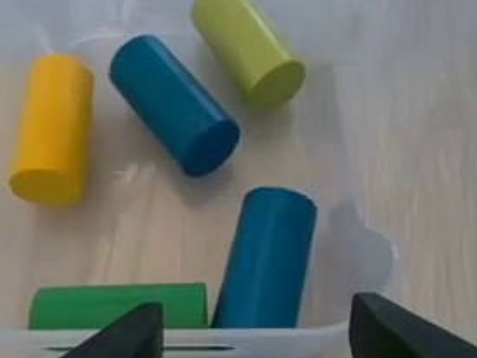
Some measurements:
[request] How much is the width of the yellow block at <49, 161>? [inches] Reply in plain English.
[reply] Edge to edge, the yellow block at <49, 161> spans 1.1 inches.
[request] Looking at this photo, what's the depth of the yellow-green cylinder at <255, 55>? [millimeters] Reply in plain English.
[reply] The distance from the camera to the yellow-green cylinder at <255, 55> is 237 millimeters.
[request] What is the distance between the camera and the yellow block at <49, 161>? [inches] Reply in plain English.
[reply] The yellow block at <49, 161> appears at a camera distance of 8.7 inches.
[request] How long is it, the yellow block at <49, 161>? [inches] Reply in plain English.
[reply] The maximum extent of the yellow block at <49, 161> is roughly 2.6 inches.
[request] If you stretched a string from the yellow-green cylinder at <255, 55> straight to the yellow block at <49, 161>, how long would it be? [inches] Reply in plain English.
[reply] Taking depth into account, the yellow-green cylinder at <255, 55> and the yellow block at <49, 161> are 3.8 inches apart.
